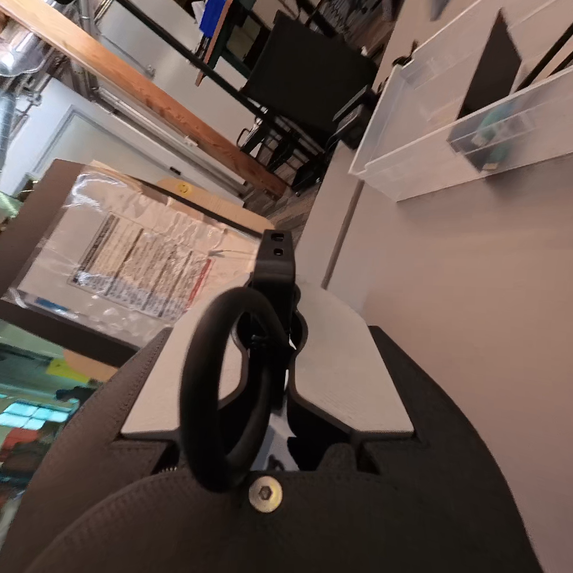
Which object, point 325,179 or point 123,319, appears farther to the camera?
point 325,179

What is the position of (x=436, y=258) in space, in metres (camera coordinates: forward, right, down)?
(0.379, 0.193, -0.035)

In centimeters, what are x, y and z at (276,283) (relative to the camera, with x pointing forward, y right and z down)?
(8.8, -0.3, -0.1)

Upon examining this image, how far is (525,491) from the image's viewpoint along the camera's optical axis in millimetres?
215

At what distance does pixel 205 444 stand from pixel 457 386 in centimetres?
30.8

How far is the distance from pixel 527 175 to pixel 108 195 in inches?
22.01

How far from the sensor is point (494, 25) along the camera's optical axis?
0.38 m

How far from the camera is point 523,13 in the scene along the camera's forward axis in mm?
375

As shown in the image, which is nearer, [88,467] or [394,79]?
[88,467]

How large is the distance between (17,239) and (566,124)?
721mm

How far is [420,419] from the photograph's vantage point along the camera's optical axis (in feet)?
0.22

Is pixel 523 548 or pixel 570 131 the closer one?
pixel 523 548

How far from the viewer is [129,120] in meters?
4.15

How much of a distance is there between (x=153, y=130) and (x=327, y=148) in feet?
9.94

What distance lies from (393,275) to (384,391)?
375 mm

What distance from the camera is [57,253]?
406mm

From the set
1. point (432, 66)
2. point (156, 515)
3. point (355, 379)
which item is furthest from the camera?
point (432, 66)

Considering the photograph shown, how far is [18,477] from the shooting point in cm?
296.2

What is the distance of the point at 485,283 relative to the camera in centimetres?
31.4

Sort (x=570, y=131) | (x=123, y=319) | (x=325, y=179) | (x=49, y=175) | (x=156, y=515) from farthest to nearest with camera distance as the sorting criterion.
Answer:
(x=325, y=179) → (x=49, y=175) → (x=123, y=319) → (x=570, y=131) → (x=156, y=515)

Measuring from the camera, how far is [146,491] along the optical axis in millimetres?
48

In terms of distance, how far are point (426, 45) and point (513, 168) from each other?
24.7cm

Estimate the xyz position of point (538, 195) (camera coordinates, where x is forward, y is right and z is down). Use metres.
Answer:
(0.316, 0.265, -0.094)
